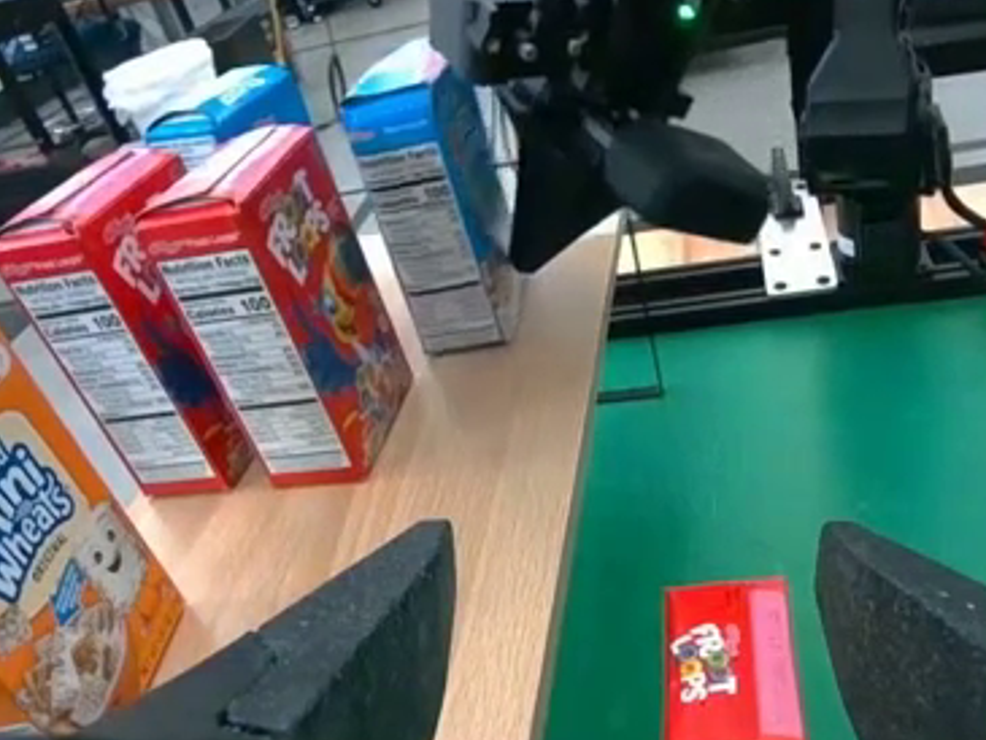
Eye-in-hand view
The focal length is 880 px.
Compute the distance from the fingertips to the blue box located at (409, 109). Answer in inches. 11
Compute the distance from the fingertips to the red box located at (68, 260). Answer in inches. 11
